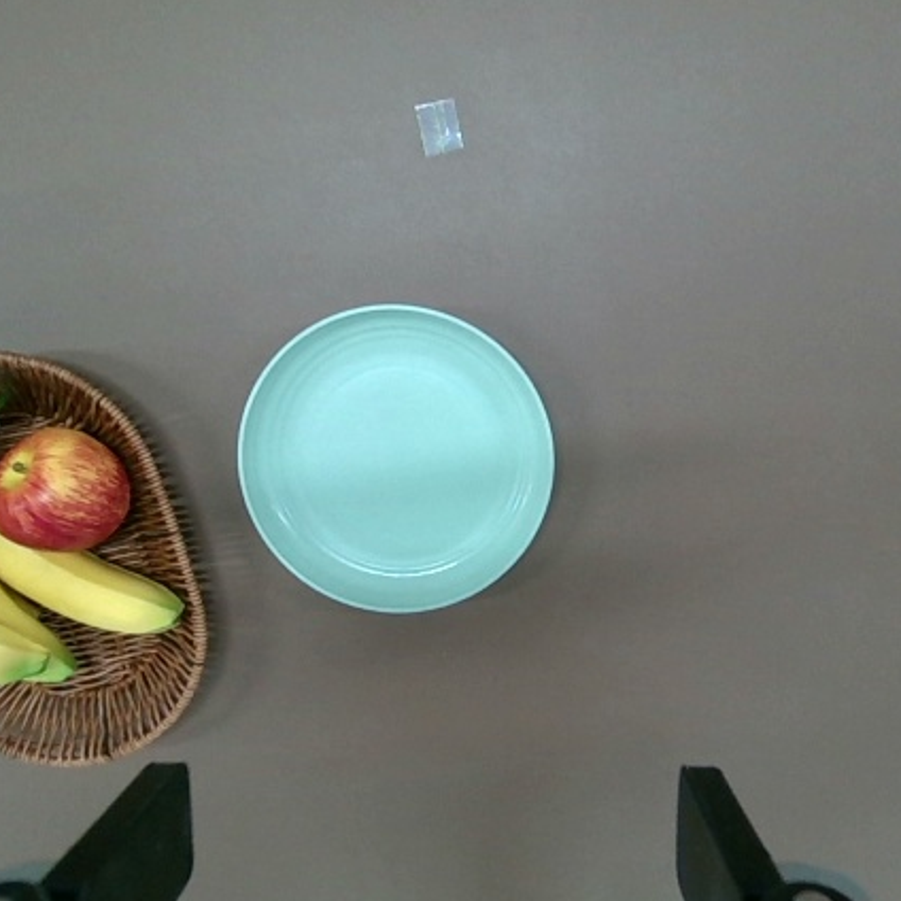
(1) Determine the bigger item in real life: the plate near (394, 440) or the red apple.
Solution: The plate.
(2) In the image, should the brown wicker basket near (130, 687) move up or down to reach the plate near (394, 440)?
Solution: Up.
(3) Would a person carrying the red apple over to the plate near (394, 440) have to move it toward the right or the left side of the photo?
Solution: Right.
